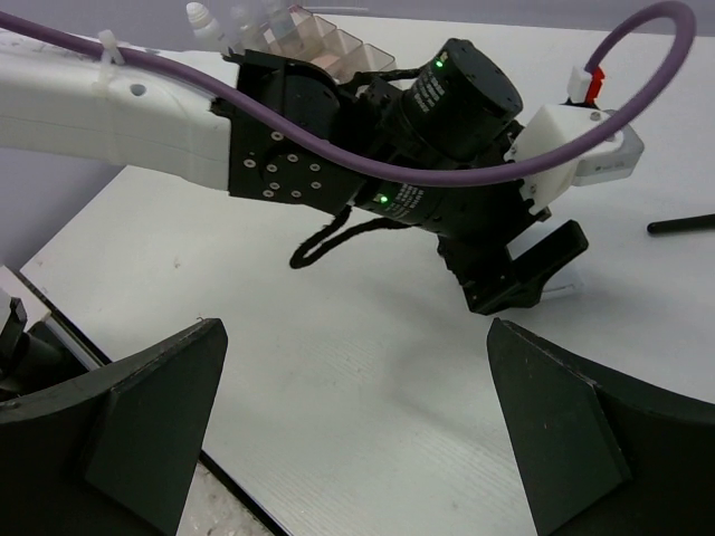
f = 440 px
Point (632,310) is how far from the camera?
37.0 cm.
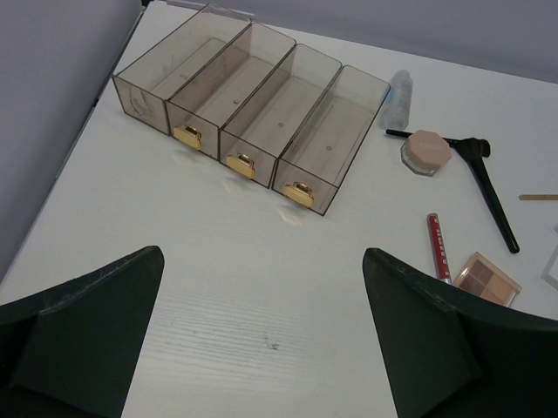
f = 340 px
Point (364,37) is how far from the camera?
67.4 cm.
